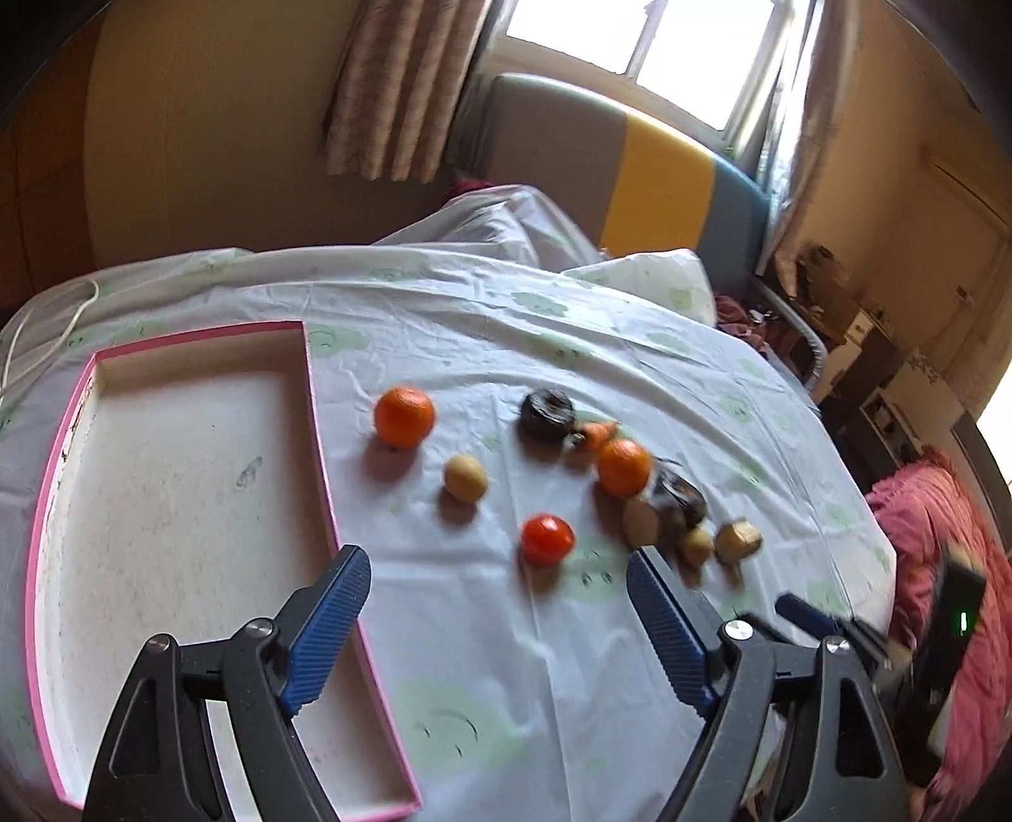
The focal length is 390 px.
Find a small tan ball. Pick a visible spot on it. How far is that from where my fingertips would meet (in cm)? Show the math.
Where the fingertips would meet: pixel (496, 543), depth ≈ 13.1 cm
Small tan ball: pixel (464, 480), depth ≈ 22.1 cm
Forward = object depth - fingertip depth = 22.1 - 13.1 = 9.0 cm
Right of the fingertips ≈ -1.8 cm
Down from the fingertips ≈ -1.3 cm
Straight-line distance = √(forward² + right² + down²) = √(9.0² + (-1.8)² + (-1.3)²) = 9.3 cm
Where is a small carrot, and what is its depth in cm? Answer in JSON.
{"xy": [597, 432], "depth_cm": 28.0}
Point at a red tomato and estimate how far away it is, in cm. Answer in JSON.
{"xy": [547, 538], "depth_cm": 20.7}
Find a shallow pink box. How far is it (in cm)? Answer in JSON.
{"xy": [190, 506], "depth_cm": 16.7}
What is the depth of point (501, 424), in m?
0.285
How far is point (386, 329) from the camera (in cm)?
32.0
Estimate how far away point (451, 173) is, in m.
0.895
